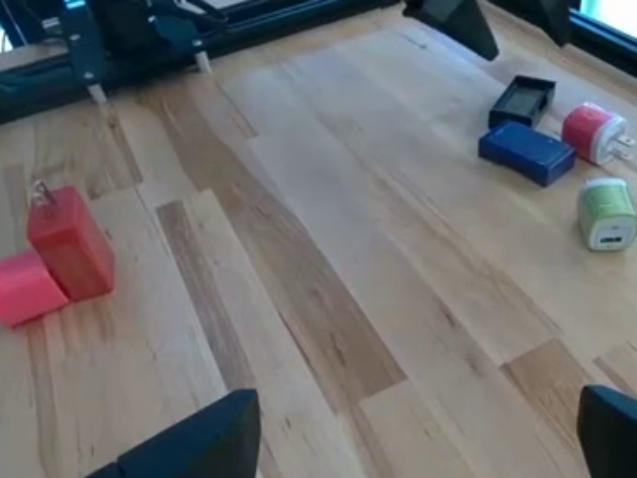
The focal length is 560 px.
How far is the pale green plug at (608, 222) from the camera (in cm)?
34.1
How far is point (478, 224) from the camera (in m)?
0.373
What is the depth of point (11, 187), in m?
0.456
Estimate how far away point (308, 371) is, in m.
0.307
